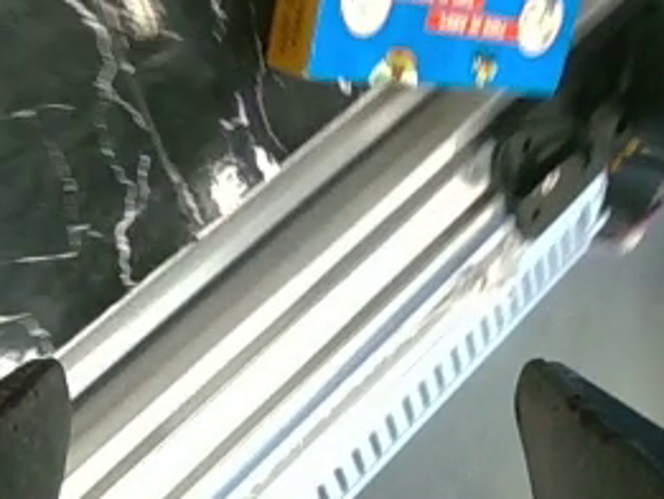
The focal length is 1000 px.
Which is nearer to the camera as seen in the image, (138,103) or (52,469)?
(52,469)

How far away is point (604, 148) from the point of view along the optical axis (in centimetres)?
46.6

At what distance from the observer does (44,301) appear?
0.947ft

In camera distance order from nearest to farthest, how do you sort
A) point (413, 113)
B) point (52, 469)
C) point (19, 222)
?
point (52, 469), point (19, 222), point (413, 113)

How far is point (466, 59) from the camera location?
13.92 inches

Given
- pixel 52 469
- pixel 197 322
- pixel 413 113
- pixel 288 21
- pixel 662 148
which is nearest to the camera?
pixel 52 469

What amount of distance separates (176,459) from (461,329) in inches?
6.21

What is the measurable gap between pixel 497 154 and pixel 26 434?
0.32 metres

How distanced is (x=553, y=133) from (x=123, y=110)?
0.711 feet

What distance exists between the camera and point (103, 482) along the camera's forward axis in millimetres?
331

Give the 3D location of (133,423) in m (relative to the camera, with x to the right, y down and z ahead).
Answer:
(-0.067, 0.058, 0.332)

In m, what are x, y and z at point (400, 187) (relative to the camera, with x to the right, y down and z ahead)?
(0.027, -0.024, 0.391)

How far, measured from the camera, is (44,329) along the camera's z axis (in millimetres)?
292

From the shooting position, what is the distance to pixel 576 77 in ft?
1.42

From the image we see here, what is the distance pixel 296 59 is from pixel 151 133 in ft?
0.17

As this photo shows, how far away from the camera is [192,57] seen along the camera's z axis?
29.6cm

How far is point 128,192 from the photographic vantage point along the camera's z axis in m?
0.30

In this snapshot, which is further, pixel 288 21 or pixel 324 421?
pixel 324 421

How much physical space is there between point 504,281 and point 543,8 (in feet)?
0.47

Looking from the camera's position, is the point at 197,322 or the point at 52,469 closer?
the point at 52,469

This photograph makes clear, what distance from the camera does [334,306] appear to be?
385 millimetres

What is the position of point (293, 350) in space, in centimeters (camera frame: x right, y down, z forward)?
(-1.5, 3.8, 37.8)

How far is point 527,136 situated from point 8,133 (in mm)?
234
